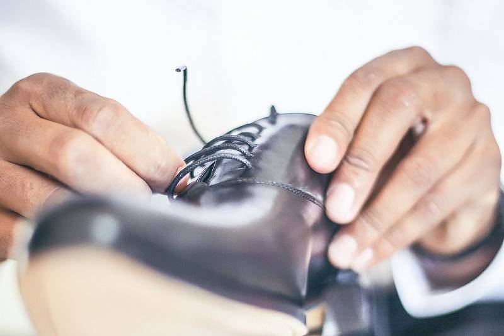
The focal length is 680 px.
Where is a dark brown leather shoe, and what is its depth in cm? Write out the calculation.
Position in the image: (223, 221)
Edge pixels: (32, 239), (322, 214)
Span in the image = √((322 - 32)² + (239 - 214)²) = 291 px
Actual span ≈ 17.0 cm
Depth = focal length × actual span / span in the image = 680 × 17.0 / 291 = 39.7 cm
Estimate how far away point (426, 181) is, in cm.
46.5
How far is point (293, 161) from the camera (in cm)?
45.9
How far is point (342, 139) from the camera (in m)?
0.448
